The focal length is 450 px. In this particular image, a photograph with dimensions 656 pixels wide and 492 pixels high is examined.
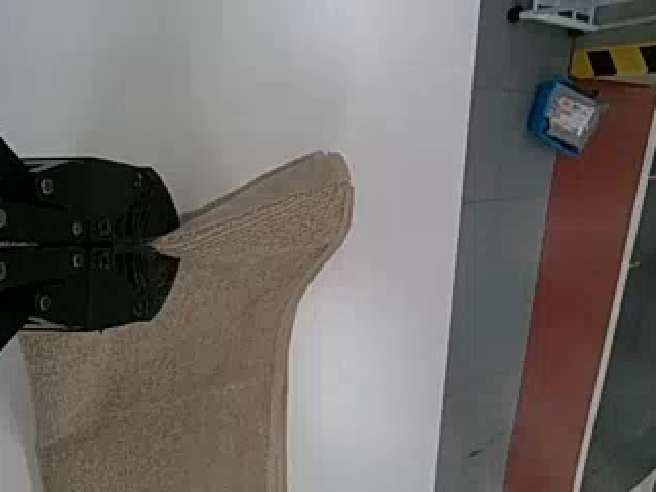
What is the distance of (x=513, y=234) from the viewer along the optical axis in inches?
73.86

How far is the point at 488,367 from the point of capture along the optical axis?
1998 mm

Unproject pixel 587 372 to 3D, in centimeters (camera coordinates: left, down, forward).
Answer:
(-150.9, 73.4, 255.8)

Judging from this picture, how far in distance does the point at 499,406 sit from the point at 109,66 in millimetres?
2273

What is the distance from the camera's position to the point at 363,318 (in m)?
0.396

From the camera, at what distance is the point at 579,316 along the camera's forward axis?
2.360m

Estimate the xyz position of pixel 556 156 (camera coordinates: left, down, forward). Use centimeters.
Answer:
(-99.8, -39.0, 192.1)

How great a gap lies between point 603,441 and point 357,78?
3.466 metres

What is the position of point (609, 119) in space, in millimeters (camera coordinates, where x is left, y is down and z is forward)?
(-1346, -603, 2091)

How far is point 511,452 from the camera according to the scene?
7.491 ft

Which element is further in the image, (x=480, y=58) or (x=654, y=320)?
(x=654, y=320)

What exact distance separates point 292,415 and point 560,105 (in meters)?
1.733

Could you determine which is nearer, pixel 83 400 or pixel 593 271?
pixel 83 400

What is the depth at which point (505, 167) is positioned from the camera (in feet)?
5.718

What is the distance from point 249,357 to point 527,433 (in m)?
2.470

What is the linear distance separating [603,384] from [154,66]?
3.202 metres

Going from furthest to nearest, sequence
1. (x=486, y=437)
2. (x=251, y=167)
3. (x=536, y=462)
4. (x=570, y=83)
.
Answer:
1. (x=536, y=462)
2. (x=486, y=437)
3. (x=570, y=83)
4. (x=251, y=167)

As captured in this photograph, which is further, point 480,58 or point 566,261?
point 566,261

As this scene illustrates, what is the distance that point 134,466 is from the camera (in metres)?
0.299

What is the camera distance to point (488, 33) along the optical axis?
1529mm

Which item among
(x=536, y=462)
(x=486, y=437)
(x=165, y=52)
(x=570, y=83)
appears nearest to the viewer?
(x=165, y=52)

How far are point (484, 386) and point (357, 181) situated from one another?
6.329 ft

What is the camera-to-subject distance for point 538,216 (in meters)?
1.947
